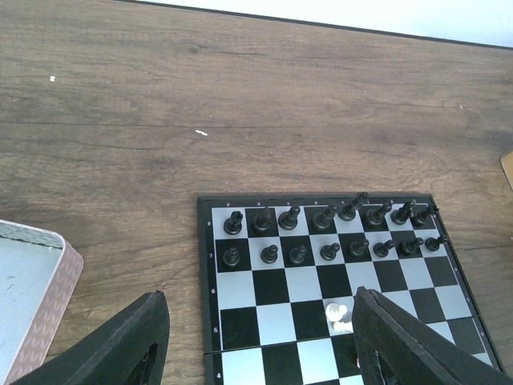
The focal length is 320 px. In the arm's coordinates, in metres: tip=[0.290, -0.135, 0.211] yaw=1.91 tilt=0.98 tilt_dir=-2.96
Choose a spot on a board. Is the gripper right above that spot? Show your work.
Board: at (269, 334)
Going straight down, the gripper lands at: (211, 352)
Offset right in the picture: about 0.048 m
Offset up in the picture: about 0.014 m
Picture right, in the arm's axes = (cos(yaw), sin(yaw)) = (cos(1.91), sin(1.91)) = (-0.333, 0.943)
Picture up, in the arm's axes = (-sin(yaw), cos(yaw)) = (-0.943, -0.333)
Move = offset right * picture right + offset up * picture up = 0.048 * (-0.333, 0.943) + 0.014 * (-0.943, -0.333) = (-0.029, 0.041) m
Goal = tip + move = (0.290, -0.135) + (-0.029, 0.041) = (0.261, -0.094) m
Distance to move = sqrt((-0.029)^2 + 0.041^2) = 0.050 m
Lined up (within 0.02 m)? 0.050 >= 0.02, so no
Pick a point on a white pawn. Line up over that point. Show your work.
White pawn: at (335, 310)
Going straight down, the gripper lands at: (211, 352)
Offset right in the picture: about 0.105 m
Offset up in the picture: about 0.032 m
Picture right, in the arm's axes = (cos(yaw), sin(yaw)) = (cos(1.91), sin(1.91)) = (-0.333, 0.943)
Picture up, in the arm's axes = (-sin(yaw), cos(yaw)) = (-0.943, -0.333)
Move = offset right * picture right + offset up * picture up = 0.105 * (-0.333, 0.943) + 0.032 * (-0.943, -0.333) = (-0.065, 0.088) m
Goal = tip + move = (0.290, -0.135) + (-0.065, 0.088) = (0.225, -0.047) m
Distance to move = sqrt((-0.065)^2 + 0.088^2) = 0.109 m
Already lined up (within 0.02 m)? 0.109 >= 0.02, so no
